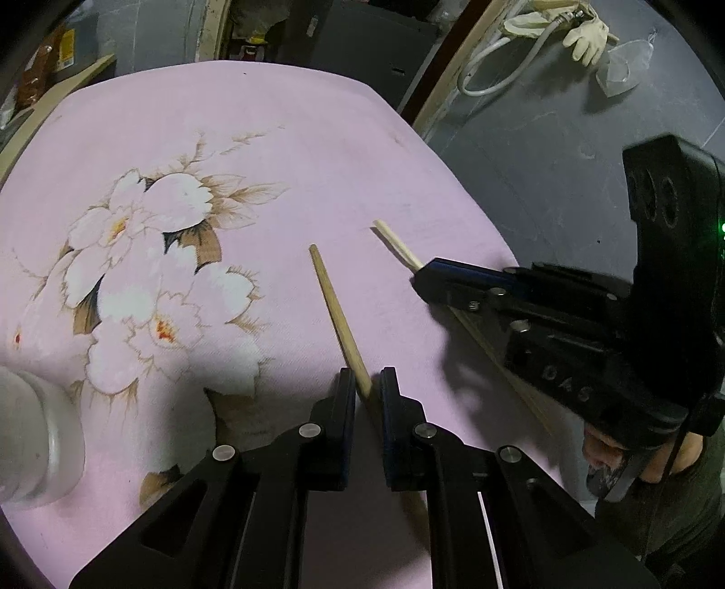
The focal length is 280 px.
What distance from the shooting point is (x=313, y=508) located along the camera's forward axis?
9.2cm

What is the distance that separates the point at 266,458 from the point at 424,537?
0.097 metres

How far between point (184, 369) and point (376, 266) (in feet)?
0.370

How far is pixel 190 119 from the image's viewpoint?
0.157m

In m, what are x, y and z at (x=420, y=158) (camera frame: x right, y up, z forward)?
(0.054, 0.141, 0.236)

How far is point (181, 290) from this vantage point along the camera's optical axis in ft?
0.359

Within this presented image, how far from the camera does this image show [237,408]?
101 mm

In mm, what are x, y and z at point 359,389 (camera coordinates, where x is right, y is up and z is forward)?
(-2, -39, 124)

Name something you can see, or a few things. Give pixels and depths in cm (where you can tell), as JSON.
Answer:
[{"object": "darker chopstick", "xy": [334, 312], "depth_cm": 13.6}, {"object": "pink flowered tablecloth", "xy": [271, 135], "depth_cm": 17.8}, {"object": "white cup", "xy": [27, 434]}, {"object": "grey floor", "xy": [565, 149], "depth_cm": 50.8}]

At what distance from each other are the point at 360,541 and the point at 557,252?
794 mm

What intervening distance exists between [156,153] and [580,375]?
26.0 centimetres

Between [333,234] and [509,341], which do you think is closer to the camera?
[509,341]

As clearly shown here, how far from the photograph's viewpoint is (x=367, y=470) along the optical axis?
10.8cm

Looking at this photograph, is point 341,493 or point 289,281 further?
point 289,281

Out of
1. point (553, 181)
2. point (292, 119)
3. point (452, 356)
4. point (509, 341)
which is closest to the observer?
point (509, 341)

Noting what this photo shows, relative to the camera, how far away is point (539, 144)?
573mm

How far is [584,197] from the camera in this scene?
50.8cm

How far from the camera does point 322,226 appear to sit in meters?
0.157
